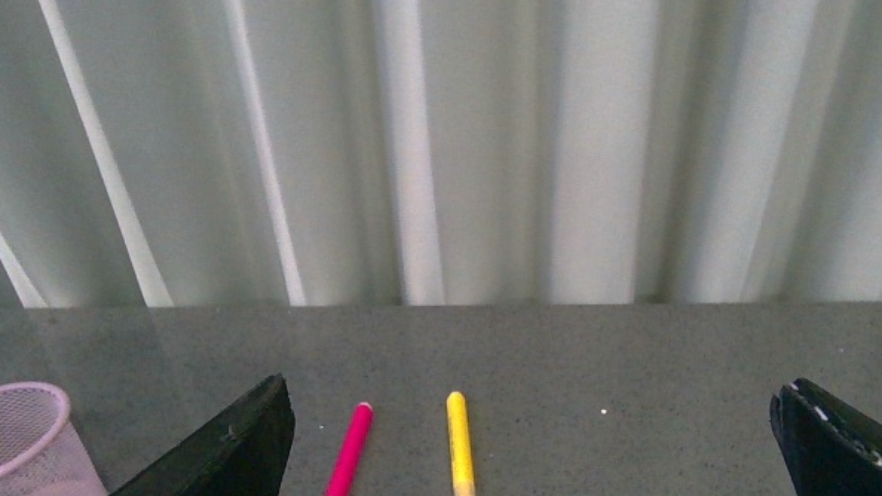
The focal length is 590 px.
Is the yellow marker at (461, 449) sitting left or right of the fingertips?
From what I can see, left.
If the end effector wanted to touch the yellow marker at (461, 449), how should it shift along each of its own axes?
The gripper should go 2.1 cm left, 28.3 cm down and 24.8 cm forward.
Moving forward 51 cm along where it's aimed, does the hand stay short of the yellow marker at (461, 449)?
no
